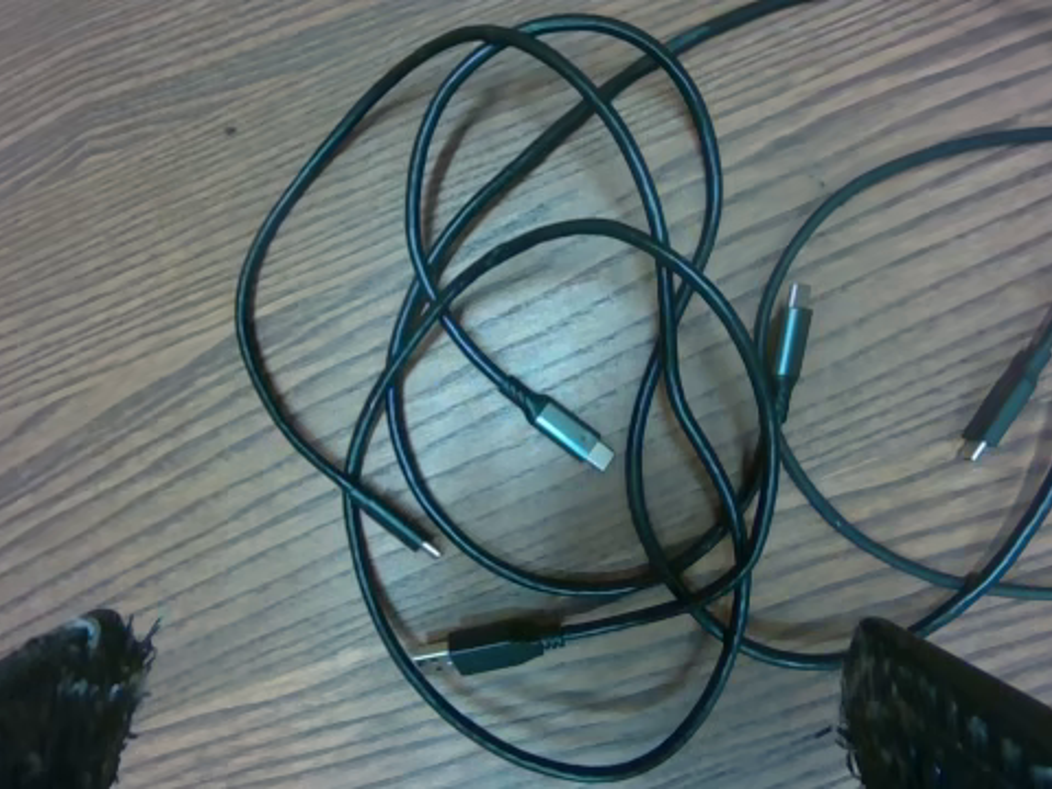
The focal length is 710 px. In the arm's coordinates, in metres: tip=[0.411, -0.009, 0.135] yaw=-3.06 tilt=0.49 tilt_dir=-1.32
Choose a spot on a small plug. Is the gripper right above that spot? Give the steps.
Small plug: at (1013, 391)
Where the gripper would land: (541, 517)
Gap right in the picture ≈ 0.145 m
Gap up in the picture ≈ 0.042 m
Picture right, in the arm's axes = (cos(yaw), sin(yaw)) = (cos(-3.06), sin(-3.06)) = (-0.997, -0.082)
Picture up, in the arm's axes = (-sin(yaw), cos(yaw)) = (0.082, -0.997)
Move = gap right × picture right + gap up × picture up = 0.145 × (-0.997, -0.082) + 0.042 × (0.082, -0.997) = (-0.141, -0.054) m
Target = tip + move = (0.411, -0.009) + (-0.141, -0.054) = (0.270, -0.063) m
Length of the move = √((-0.141)² + (-0.054)²) = 0.151 m
Lined up (within 0.02 m)? 0.151 ≥ 0.02, so no
